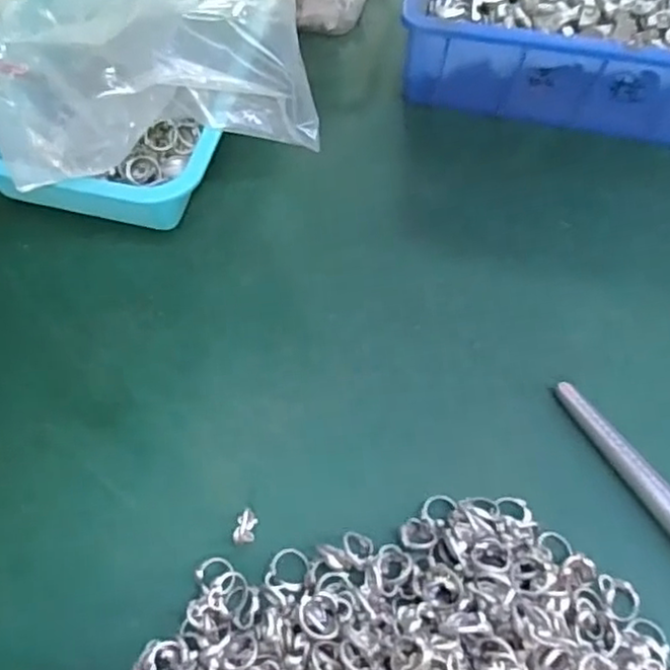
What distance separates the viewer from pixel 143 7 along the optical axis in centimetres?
39.2

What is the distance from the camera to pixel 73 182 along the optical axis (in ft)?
1.320

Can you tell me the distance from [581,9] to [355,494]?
403mm

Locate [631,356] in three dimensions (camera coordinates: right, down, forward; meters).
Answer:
(0.193, 0.014, 0.463)

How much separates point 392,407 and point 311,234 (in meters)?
0.141

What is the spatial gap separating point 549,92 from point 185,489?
1.296 feet

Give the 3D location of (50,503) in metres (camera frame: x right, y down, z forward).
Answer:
(-0.165, 0.096, 0.372)

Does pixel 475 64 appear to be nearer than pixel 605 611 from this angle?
No

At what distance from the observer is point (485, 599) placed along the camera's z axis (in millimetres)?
351

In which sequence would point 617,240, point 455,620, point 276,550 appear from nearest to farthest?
1. point 455,620
2. point 276,550
3. point 617,240

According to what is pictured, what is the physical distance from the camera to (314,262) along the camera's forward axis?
47.3 centimetres

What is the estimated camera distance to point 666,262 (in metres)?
0.501

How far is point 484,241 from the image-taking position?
490mm

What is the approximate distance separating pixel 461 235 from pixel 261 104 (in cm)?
16.8

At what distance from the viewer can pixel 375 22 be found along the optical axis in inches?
24.17

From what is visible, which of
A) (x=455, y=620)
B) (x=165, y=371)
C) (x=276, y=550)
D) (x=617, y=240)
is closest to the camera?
(x=455, y=620)

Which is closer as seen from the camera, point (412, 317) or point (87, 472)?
point (87, 472)

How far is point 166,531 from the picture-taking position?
37.7cm

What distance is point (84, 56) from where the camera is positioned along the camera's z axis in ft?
1.289

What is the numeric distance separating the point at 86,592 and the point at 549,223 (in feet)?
1.292

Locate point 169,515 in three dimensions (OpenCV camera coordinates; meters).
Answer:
(-0.097, 0.104, 0.382)

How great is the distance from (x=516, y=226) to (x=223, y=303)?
21.9 centimetres

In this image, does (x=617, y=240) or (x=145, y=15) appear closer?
(x=145, y=15)
